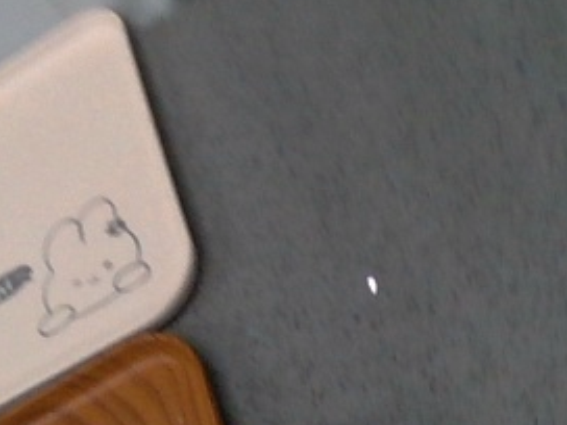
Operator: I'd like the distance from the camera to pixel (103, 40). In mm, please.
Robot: Approximately 544 millimeters
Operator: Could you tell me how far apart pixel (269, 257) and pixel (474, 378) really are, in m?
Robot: Approximately 0.116 meters
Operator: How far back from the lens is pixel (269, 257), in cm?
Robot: Approximately 38.9 centimeters
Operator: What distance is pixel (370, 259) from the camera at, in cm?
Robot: Approximately 36.5 centimeters
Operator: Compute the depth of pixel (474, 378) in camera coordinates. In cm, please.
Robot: Approximately 31.4 centimeters
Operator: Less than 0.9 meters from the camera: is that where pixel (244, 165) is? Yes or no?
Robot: Yes
